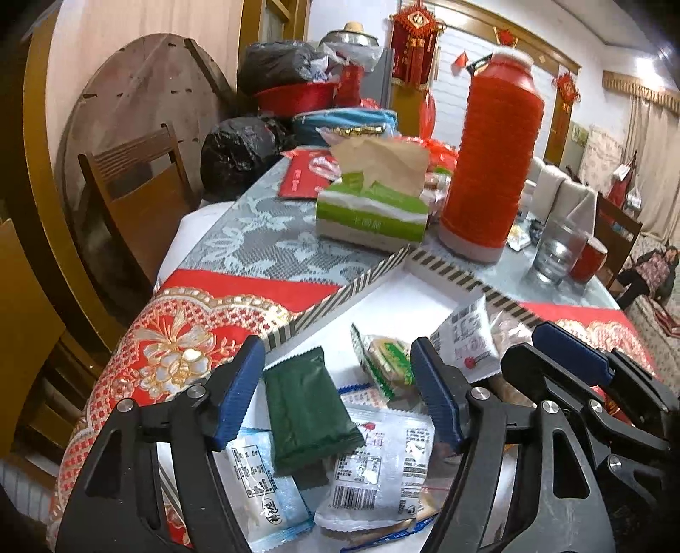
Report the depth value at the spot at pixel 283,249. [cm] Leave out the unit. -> 36.1
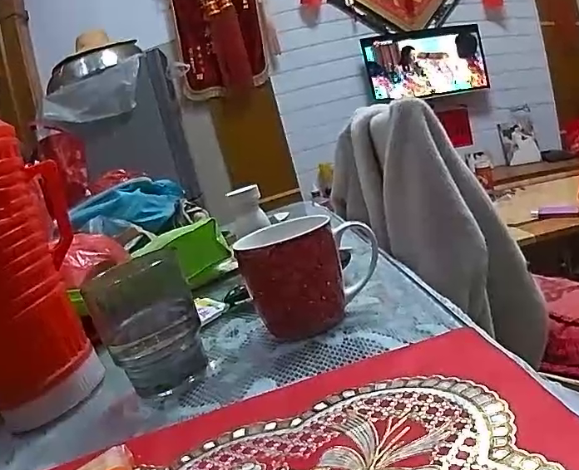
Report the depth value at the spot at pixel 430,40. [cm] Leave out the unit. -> 288.9
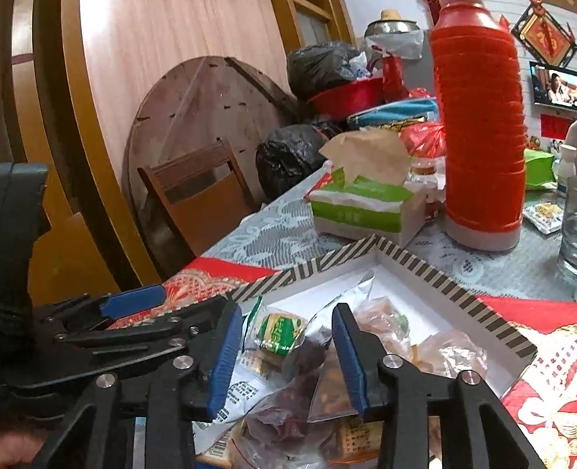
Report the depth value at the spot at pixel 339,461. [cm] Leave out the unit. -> 11.5
